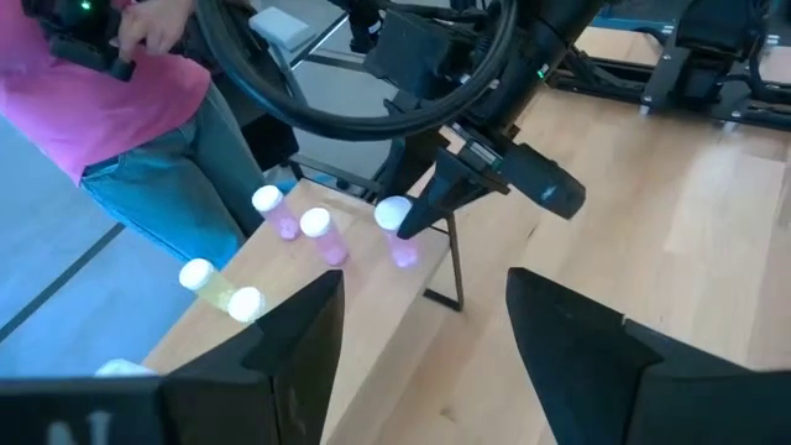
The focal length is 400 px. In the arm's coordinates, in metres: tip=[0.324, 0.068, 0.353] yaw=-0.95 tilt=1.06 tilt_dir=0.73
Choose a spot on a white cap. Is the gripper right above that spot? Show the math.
White cap: at (393, 208)
Where the gripper would land: below the image
Gap right in the image ≈ -0.033 m
Gap up in the image ≈ 0.132 m
Image right, in the arm's axes = (cos(yaw), sin(yaw)) = (cos(-0.95), sin(-0.95)) = (0.582, -0.813)
Image up, in the arm's axes = (-sin(yaw), cos(yaw)) = (0.813, 0.582)
Move = gap right * image right + gap up * image up = -0.033 * (0.582, -0.813) + 0.132 * (0.813, 0.582) = (0.088, 0.104) m
New position = tip + move = (0.324, 0.068) + (0.088, 0.104) = (0.412, 0.172) m
Length of the move = sqrt(0.088^2 + 0.104^2) = 0.136 m
Lined up (within 0.02 m)? 0.136 >= 0.02, so no
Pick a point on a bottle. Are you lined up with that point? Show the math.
Bottle: at (270, 204)
Where the gripper would land: below the image
Gap right in the image ≈ -0.158 m
Gap up in the image ≈ 0.192 m
Image right, in the arm's axes = (cos(yaw), sin(yaw)) = (cos(-0.95), sin(-0.95)) = (0.582, -0.813)
Image up, in the arm's axes = (-sin(yaw), cos(yaw)) = (0.813, 0.582)
Move = gap right * image right + gap up * image up = -0.158 * (0.582, -0.813) + 0.192 * (0.813, 0.582) = (0.064, 0.240) m
New position = tip + move = (0.324, 0.068) + (0.064, 0.240) = (0.388, 0.308) m
Length of the move = sqrt(0.064^2 + 0.240^2) = 0.248 m
Lined up (within 0.02 m)? 0.248 >= 0.02, so no
